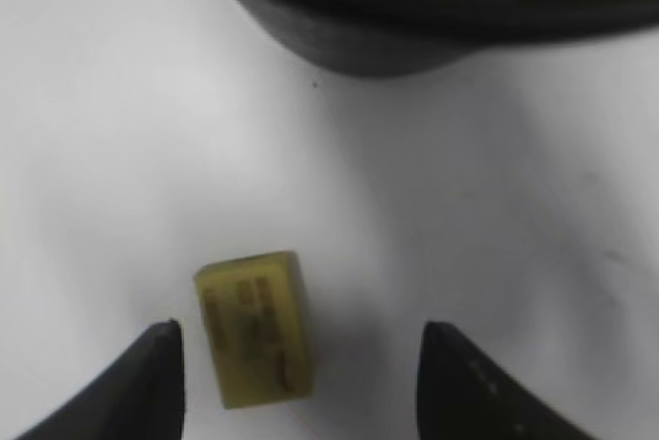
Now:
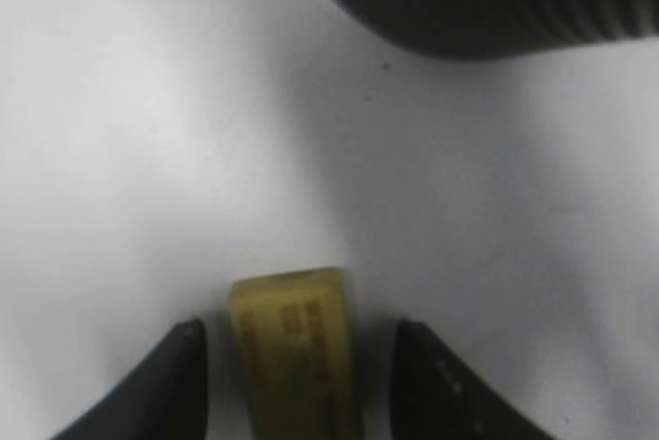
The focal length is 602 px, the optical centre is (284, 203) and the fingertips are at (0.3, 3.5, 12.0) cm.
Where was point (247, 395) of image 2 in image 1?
[213, 357]
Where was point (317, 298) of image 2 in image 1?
[265, 274]
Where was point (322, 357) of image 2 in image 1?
[272, 322]
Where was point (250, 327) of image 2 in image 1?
[212, 300]
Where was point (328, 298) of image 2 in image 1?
[276, 274]
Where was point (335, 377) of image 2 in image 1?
[285, 340]
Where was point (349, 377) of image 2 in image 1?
[299, 340]
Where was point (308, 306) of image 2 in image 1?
[258, 281]
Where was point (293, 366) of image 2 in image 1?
[248, 331]
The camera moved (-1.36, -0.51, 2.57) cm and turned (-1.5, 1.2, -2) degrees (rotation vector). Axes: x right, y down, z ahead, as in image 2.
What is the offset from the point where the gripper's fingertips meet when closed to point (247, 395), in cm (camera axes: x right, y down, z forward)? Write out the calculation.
Same point in image 1: (213, 357)
Lens distortion: small
Corrected for the turn = (213, 357) rotated by (1.5, -1.2, 2) degrees = (196, 338)
Disparity in y = 338 - 395 = -57 px
Pixels from centre = 338 - 203 = 135 px
Depth = (focal length * move down - pixels from centre * move ahead) / disparity = (602 * (-0.51) - 135 * 2.57) / (-57) = (-307.02 - 346.95) / (-57) = -653.97 / (-57) = 11.5 cm
Right of the camera = (x - centre x) * depth / focal length = (247 - 284) * 11.5 / 602 = -0.7 cm
Down from the camera = (y - centre y) * depth / focal length = (395 - 203) * 11.5 / 602 = 3.7 cm
From the fingertips = (right, down, depth) - fingertips = (-0.7, 3.7, 11.5) - (0.3, 3.5, 12.0) = (-1.0, 0.2, -0.5) cm
Between the fingers? yes
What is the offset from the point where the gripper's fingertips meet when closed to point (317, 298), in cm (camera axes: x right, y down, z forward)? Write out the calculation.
Same point in image 1: (265, 274)
Lens distortion: small
Corrected for the turn = (265, 274) rotated by (1.5, -1.2, 2) degrees = (250, 257)
Disparity in x = 250 - 317 = -67 px
Pixels from centre = 250 - 284 = -34 px
Depth = (focal length * move right - pixels from centre * move ahead) / disparity = (602 * (-1.36) - (-34) * 2.57) / (-67) = (-818.72 - (-87.38)) / (-67) = -731.34 / (-67) = 10.9 cm
Right of the camera = (x - centre x) * depth / focal length = (317 - 284) * 10.9 / 602 = 0.6 cm
Down from the camera = (y - centre y) * depth / focal length = (298 - 203) * 10.9 / 602 = 1.7 cm
From the fingertips = (right, down, depth) - fingertips = (0.6, 1.7, 10.9) - (0.3, 3.5, 12.0) = (0.3, -1.8, -1.1) cm
Between the fingers? no
